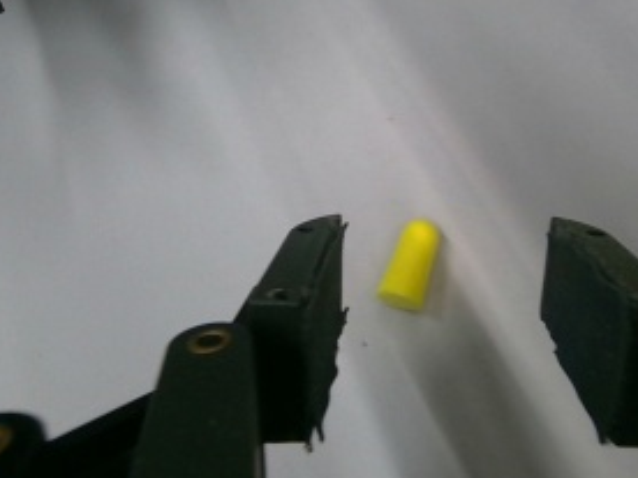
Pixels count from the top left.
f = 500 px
Query: Looking at the picture, what's the actual width of the small yellow earplug? Answer in meters. Leave out the unit.
Result: 0.012
Query: What's the biggest dimension of the small yellow earplug? Answer in meters. Leave out the unit.
Result: 0.025
Query: how far away is the small yellow earplug from the camera in this shot
Answer in meters. Leave out the unit.
Result: 0.134
